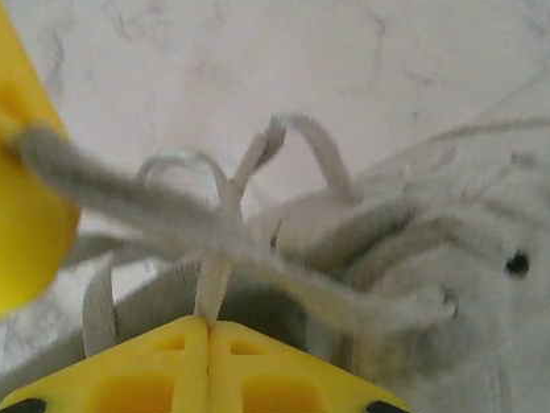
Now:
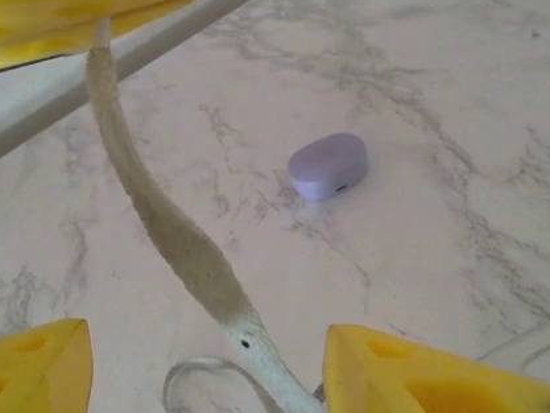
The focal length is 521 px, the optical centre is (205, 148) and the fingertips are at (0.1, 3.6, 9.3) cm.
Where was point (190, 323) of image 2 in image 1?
[169, 111]
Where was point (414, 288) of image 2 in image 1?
[446, 24]
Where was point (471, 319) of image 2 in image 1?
[526, 49]
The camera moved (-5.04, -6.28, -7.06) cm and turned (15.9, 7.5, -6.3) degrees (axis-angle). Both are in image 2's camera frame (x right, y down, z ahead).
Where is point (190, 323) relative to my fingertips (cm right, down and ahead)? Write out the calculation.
Match in image 1: (169, 111)
Lens distortion: small
Without the rotation = (169, 111) rotated by (-15.9, -7.5, 6.3) degrees = (94, 250)
Disparity in x = 94 - 190 = -96 px
Pixels from centre = 94 - 205 = -111 px
Depth = (focal length * move right - pixels from centre * move ahead) / disparity = (521 * (-5.04) - (-111) * (-7.06)) / (-96) = (-2625.84 - 783.66) / (-96) = -3409.5 / (-96) = 35.5 cm
Right of the camera = (x - centre x) * depth / focal length = (190 - 205) * 35.5 / 521 = -1.0 cm
Down from the camera = (y - centre y) * depth / focal length = (323 - 148) * 35.5 / 521 = 11.9 cm
From the fingertips = (right, down, depth) - fingertips = (-1.0, 11.9, 35.5) - (0.1, 3.6, 9.3) = (-1.1, 8.3, 26.2) cm
Would closing now pinch that exact spot? no
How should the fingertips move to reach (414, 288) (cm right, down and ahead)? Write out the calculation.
Match in image 1: (446, 24)
Lens distortion: small
Without the rotation = (446, 24) rotated by (-15.9, -7.5, 6.3) degrees = (367, 195)
Disparity in y = 195 - 288 = -93 px
Pixels from centre = 195 - 148 = 47 px
Depth = (focal length * move down - pixels from centre * move ahead) / disparity = (521 * (-6.28) - 47 * (-7.06)) / (-93) = (-3271.88 - (-331.82)) / (-93) = -2940.06 / (-93) = 31.6 cm
Right of the camera: about 12.8 cm
Down from the camera: about 8.6 cm
From the fingertips = (right, down, depth) - fingertips = (12.8, 8.6, 31.6) - (0.1, 3.6, 9.3) = (12.7, 5.0, 22.3) cm
Would closing now pinch that exact spot? no
